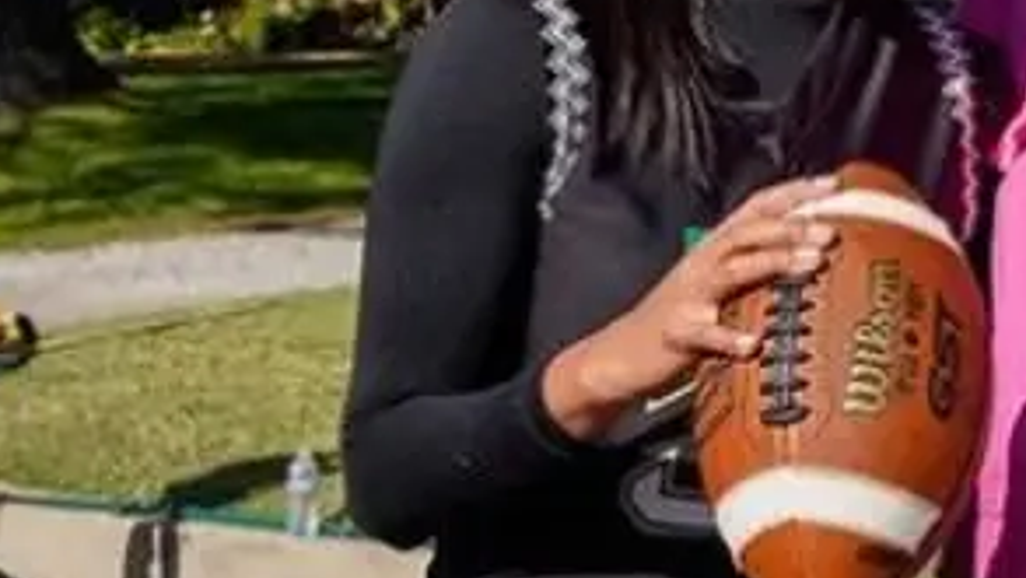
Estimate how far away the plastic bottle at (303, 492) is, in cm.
1097.7
